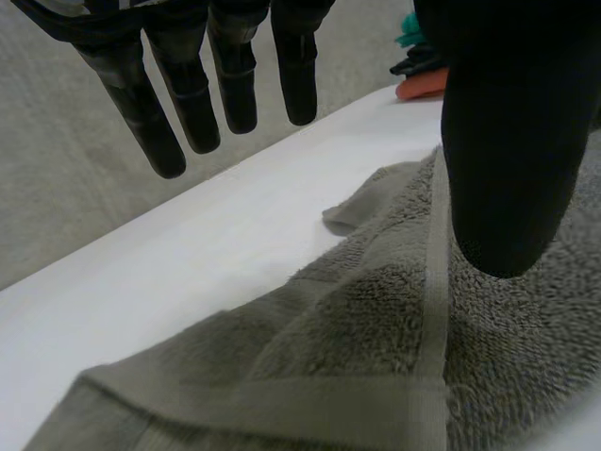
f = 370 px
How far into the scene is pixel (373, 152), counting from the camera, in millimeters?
about 444 mm
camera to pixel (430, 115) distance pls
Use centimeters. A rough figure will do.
about 50 cm
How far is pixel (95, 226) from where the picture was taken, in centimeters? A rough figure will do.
about 57 cm
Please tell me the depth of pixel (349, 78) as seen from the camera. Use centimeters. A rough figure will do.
about 84 cm
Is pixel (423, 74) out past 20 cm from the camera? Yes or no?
yes
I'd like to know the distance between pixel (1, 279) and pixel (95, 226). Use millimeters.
about 137 mm
